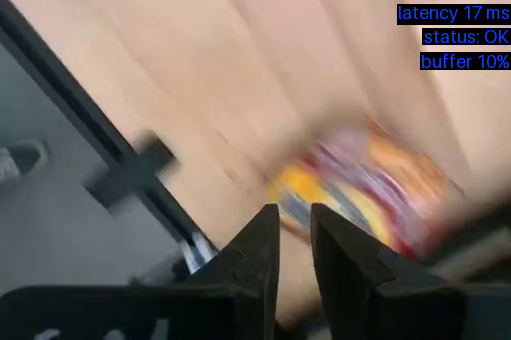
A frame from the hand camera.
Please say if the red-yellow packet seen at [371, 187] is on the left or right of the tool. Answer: right
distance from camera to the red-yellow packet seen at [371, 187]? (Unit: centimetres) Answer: 19.2 cm
